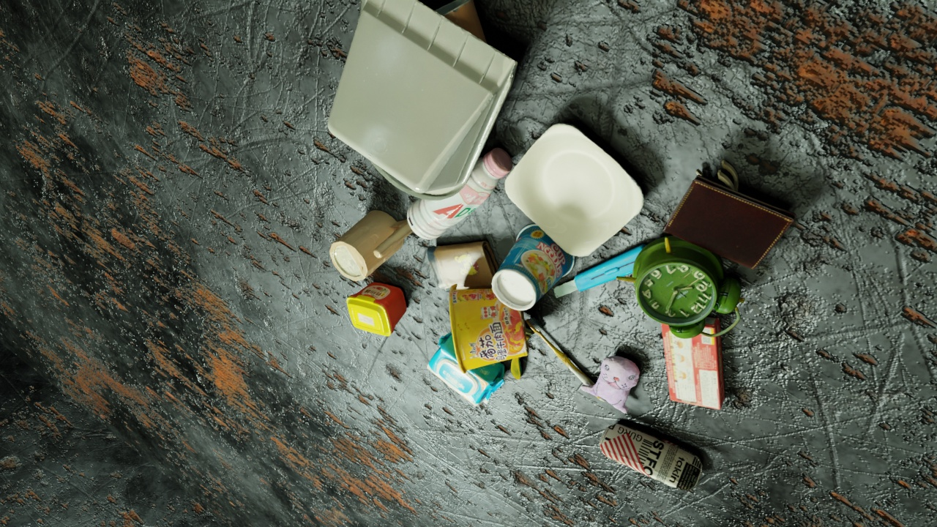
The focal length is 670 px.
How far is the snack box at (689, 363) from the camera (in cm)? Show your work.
Endpoints: (711, 317), (718, 409)
True size ≈ 13.3 cm
Size in the image = √((718 - 711)² + (409 - 317)²) = 92 px
Depth = focal length · true size / size in the image = 670 · 13.3 / 92 = 96.9 cm
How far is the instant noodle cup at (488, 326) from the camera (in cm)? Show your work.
Endpoints: (452, 286), (518, 378)
True size ≈ 17.9 cm
Size in the image = √((518 - 452)² + (378 - 286)²) = 113 px
Depth = focal length · true size / size in the image = 670 · 17.9 / 113 = 106.1 cm
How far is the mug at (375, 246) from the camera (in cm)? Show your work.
Endpoints: (340, 274), (404, 219)
True size ≈ 14.2 cm
Size in the image = √((404 - 340)² + (274 - 219)²) = 84 px
Depth = focal length · true size / size in the image = 670 · 14.2 / 84 = 113.3 cm
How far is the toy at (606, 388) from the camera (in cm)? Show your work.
Endpoints: (580, 387), (627, 412)
True size ≈ 8.6 cm
Size in the image = √((627 - 580)² + (412 - 387)²) = 53 px
Depth = focal length · true size / size in the image = 670 · 8.6 / 53 = 108.7 cm
